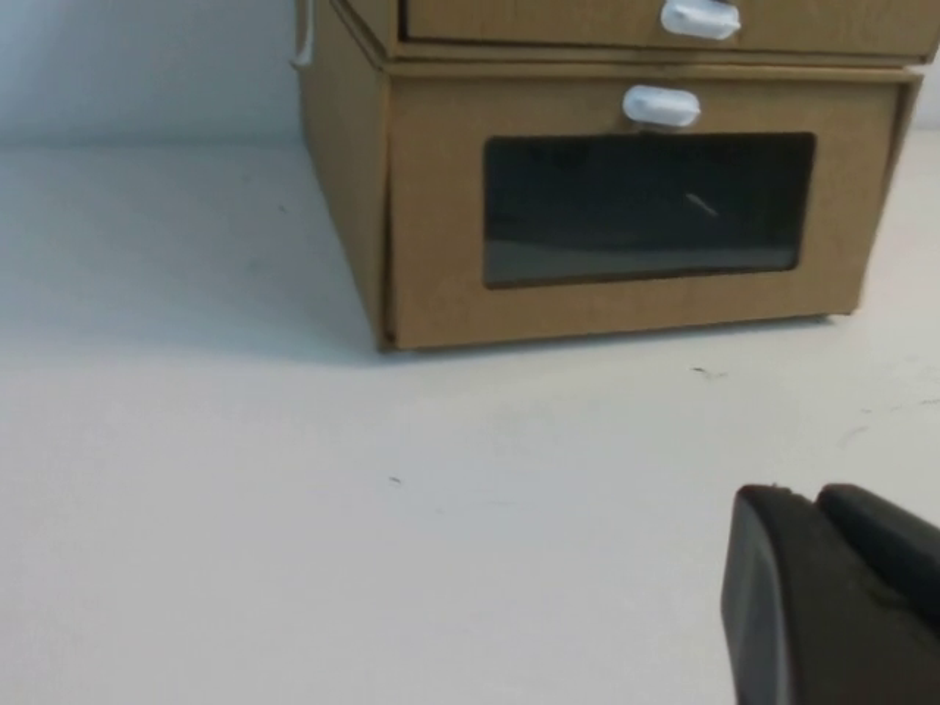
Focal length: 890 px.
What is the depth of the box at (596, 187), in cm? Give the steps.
Real size ~ 12.7 cm
Edge pixels: (579, 333), (611, 63)
Apparent size = sqrt((611 - 579)**2 + (333 - 63)**2) = 272 px
Depth = focal length * real size / apparent size = 890 * 12.7 / 272 = 41.6 cm
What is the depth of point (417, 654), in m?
0.274
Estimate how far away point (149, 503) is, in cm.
32.3
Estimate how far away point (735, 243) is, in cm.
43.8
